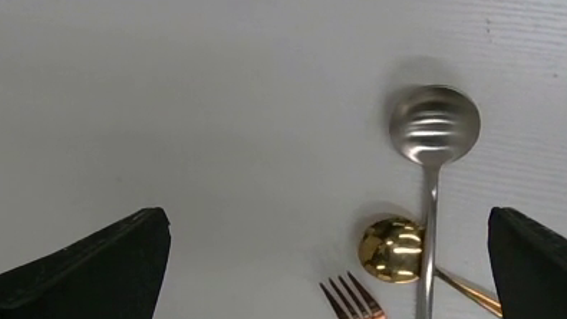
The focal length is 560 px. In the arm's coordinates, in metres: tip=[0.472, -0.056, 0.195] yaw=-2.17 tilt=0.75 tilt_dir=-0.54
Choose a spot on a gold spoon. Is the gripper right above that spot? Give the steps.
Gold spoon: at (391, 244)
Going straight down, the gripper lands at: (353, 143)
Error right in the image ≈ 0.022 m
Error up in the image ≈ -0.057 m
Image right, in the arm's axes = (cos(yaw), sin(yaw)) = (cos(-2.17), sin(-2.17)) = (-0.564, -0.826)
Image up, in the arm's axes = (-sin(yaw), cos(yaw)) = (0.826, -0.564)
Move = error right · image right + error up · image up = 0.022 · (-0.564, -0.826) + (-0.057) · (0.826, -0.564) = (-0.059, 0.014) m
Target = tip + move = (0.472, -0.056) + (-0.059, 0.014) = (0.413, -0.042) m
Distance to move = √((-0.059)² + 0.014²) = 0.061 m
Lined up (within 0.02 m)? 0.061 ≥ 0.02, so no
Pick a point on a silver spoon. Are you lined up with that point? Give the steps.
Silver spoon: at (435, 122)
Going straight down, the gripper lands at: (353, 143)
Error right in the image ≈ 0.044 m
Error up in the image ≈ 0.013 m
Image right, in the arm's axes = (cos(yaw), sin(yaw)) = (cos(-2.17), sin(-2.17)) = (-0.564, -0.826)
Image up, in the arm's axes = (-sin(yaw), cos(yaw)) = (0.826, -0.564)
Move = error right · image right + error up · image up = 0.044 · (-0.564, -0.826) + 0.013 · (0.826, -0.564) = (-0.014, -0.044) m
Target = tip + move = (0.472, -0.056) + (-0.014, -0.044) = (0.458, -0.100) m
Distance to move = √((-0.014)² + (-0.044)²) = 0.046 m
Lined up (within 0.02 m)? 0.046 ≥ 0.02, so no
